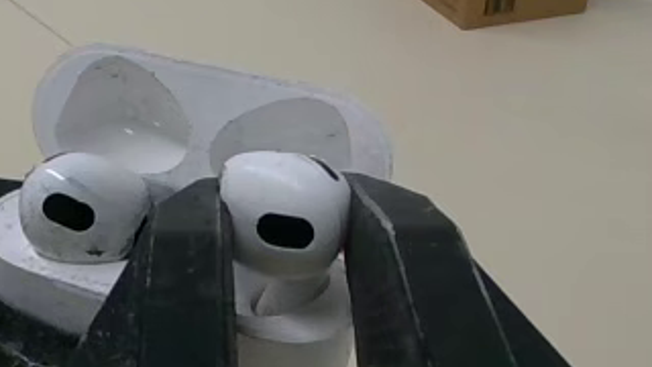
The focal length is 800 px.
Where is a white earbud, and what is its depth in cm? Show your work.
Pixel: (286, 200)
Opposite edges: (278, 154), (304, 303)
Span in pixels = √((304 - 278)² + (303 - 154)²) = 151 px
Real span ≈ 1.9 cm
Depth = focal length · real span / span in pixels = 800 · 1.9 / 151 = 10.1 cm
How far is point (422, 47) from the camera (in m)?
0.54
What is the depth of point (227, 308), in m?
0.07
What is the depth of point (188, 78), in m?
0.11
